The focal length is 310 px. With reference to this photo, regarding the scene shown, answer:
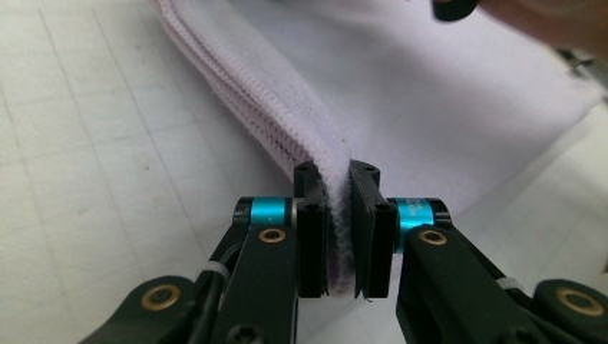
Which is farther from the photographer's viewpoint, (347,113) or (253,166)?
(347,113)

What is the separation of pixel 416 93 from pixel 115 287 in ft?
0.681

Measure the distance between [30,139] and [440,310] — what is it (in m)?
0.135

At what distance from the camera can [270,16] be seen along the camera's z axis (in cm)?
18.5

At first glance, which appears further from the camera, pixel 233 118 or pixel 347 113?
pixel 347 113

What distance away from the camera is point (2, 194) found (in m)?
0.096

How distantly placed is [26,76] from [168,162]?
0.202 ft

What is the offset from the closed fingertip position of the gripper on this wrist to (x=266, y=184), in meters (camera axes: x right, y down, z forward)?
(-0.026, -0.002, 0.021)

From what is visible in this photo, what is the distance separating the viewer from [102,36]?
0.462ft

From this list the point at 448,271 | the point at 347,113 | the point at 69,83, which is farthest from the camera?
the point at 347,113

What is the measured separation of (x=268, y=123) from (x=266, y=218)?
41 millimetres

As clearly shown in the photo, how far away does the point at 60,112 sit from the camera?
116 mm

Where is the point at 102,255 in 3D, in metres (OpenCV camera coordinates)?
(-0.064, 0.026, 0.098)

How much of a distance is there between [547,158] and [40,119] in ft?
1.069

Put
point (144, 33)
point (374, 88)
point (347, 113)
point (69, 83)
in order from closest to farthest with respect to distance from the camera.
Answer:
point (69, 83) < point (144, 33) < point (347, 113) < point (374, 88)

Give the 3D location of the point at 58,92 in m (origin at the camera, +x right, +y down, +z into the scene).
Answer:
(-0.095, -0.031, 0.119)

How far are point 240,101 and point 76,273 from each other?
0.077 m

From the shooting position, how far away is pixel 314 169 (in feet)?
0.320

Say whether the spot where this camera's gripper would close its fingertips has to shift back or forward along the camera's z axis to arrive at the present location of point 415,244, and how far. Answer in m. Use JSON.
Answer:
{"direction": "back", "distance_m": 0.044}

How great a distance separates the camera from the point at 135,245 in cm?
10.3

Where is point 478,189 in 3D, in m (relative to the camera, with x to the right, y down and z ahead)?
(0.108, 0.011, 0.193)

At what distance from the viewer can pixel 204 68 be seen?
4.97 inches

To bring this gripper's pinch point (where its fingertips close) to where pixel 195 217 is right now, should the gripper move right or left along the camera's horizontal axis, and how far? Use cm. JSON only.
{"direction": "left", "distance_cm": 5.0}

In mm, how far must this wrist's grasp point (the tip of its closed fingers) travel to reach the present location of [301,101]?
38

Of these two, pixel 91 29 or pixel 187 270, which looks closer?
pixel 187 270

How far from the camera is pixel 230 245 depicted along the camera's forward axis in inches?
2.93

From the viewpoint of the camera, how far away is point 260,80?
11.6 cm
